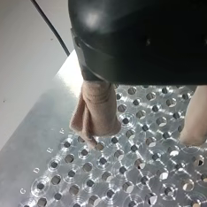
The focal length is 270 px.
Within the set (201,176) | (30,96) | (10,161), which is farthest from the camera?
(30,96)

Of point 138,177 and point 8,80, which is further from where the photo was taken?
point 8,80

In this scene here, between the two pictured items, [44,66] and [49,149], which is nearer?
[49,149]

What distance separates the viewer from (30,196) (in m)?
0.232

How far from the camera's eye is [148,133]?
0.724 feet

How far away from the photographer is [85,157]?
0.757ft

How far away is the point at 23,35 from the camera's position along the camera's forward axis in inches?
61.91

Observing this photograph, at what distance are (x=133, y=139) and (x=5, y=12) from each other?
177.0 cm

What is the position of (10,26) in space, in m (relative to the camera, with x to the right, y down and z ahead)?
(-0.536, -0.444, 1.663)

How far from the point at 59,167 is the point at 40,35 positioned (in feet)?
4.562

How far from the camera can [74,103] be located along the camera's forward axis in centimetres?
26.8

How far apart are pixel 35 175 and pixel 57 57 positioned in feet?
3.926

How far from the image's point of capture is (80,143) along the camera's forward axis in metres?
0.240

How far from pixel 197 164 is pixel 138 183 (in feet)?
0.154

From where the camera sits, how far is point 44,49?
4.746 feet

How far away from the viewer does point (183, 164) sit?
0.645 ft

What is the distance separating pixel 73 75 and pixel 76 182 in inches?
4.54

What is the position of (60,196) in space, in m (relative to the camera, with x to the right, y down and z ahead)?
(-0.034, 0.075, 0.222)

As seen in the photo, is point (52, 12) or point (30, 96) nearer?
point (30, 96)

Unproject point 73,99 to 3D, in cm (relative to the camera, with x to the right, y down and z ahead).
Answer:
(-2.9, -0.4, 27.0)

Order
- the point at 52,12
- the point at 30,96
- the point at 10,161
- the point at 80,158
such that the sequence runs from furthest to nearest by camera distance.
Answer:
the point at 52,12
the point at 30,96
the point at 10,161
the point at 80,158

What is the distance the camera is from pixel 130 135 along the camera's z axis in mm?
227

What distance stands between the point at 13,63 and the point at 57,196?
1351 millimetres
